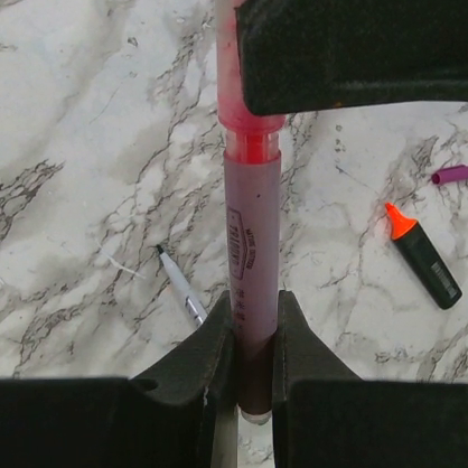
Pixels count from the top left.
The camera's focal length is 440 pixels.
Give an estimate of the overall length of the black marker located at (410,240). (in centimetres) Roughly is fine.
10 cm, roughly.
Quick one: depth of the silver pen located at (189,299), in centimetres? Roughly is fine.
About 29 cm.
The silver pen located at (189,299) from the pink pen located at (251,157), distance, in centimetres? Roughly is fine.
approx 22 cm
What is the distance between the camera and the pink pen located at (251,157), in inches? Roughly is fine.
Roughly 3 in.
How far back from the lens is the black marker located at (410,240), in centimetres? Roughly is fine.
Roughly 35 cm from the viewpoint.
